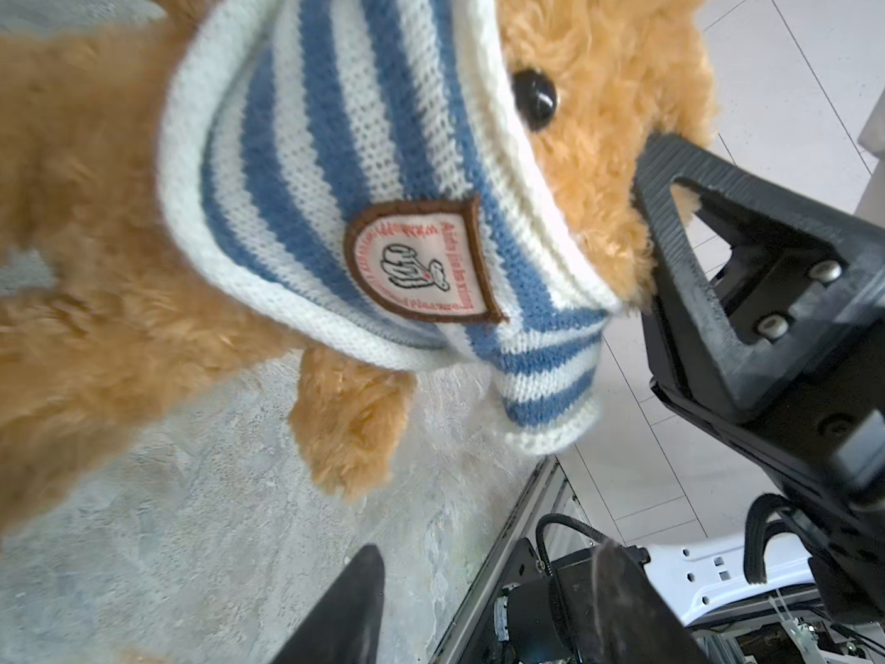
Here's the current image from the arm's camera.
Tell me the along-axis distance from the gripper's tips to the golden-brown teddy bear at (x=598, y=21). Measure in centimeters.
4.5
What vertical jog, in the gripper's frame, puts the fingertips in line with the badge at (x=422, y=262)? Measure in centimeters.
up by 5.9
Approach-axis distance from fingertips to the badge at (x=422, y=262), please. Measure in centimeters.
2.2
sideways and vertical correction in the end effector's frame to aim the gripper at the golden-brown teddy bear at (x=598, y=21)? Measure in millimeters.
right by 25 and up by 102
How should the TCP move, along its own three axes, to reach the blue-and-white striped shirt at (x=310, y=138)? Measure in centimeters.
left by 3.4, up by 8.1 and forward by 2.8
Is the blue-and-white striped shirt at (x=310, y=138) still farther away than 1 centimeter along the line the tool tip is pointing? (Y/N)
Y
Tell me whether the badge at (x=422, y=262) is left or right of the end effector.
left
